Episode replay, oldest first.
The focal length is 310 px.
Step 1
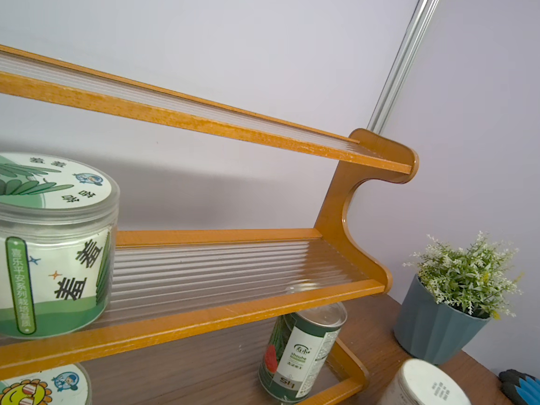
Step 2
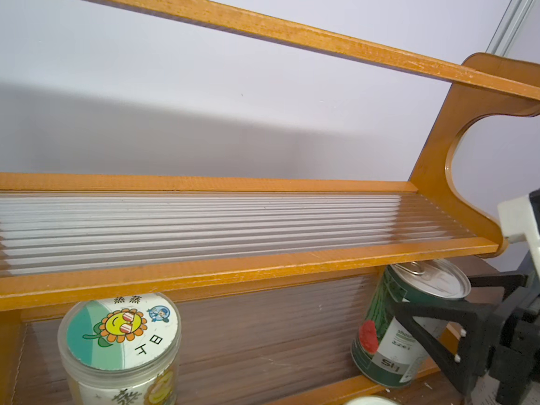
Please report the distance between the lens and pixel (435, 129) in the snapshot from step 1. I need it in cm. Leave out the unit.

71.9

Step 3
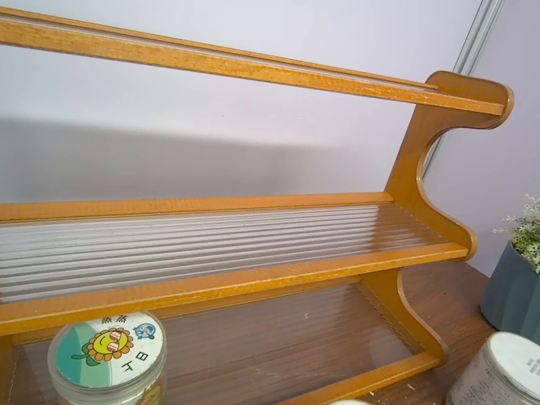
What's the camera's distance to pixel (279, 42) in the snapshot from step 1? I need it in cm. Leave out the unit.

55.3

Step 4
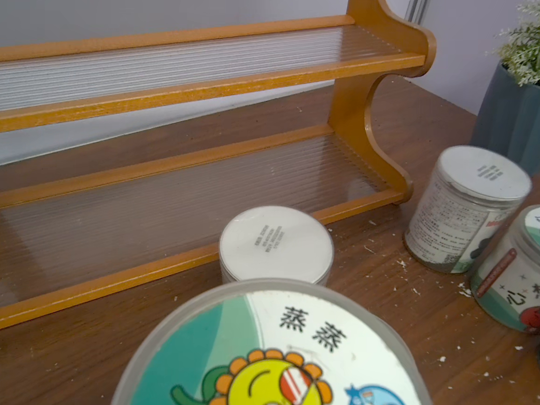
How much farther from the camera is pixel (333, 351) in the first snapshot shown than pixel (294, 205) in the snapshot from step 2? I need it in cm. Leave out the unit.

12.6

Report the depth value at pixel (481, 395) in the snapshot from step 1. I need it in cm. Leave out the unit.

49.7

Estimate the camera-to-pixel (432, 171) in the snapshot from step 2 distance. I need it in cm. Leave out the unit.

40.7

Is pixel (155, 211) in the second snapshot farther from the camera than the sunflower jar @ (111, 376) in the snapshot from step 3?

Yep

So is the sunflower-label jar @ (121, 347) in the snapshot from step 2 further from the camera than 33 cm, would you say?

Nope

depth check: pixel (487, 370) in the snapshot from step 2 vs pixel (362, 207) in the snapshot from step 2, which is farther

pixel (362, 207) in the snapshot from step 2

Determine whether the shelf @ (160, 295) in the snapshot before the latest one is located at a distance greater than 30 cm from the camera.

Nope

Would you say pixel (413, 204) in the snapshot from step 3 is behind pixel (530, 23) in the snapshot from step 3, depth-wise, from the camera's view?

Nope

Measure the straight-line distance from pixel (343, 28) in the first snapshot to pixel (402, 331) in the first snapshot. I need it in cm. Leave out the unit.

53.2

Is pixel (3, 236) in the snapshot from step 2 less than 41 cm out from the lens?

Yep

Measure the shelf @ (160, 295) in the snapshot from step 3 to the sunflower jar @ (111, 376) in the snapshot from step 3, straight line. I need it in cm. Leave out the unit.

6.7

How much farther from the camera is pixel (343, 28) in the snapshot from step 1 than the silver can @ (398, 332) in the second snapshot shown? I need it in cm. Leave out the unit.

35.0

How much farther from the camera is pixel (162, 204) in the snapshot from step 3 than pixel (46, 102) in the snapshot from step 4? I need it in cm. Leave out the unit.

6.9

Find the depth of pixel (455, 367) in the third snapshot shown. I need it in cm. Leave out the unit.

39.9

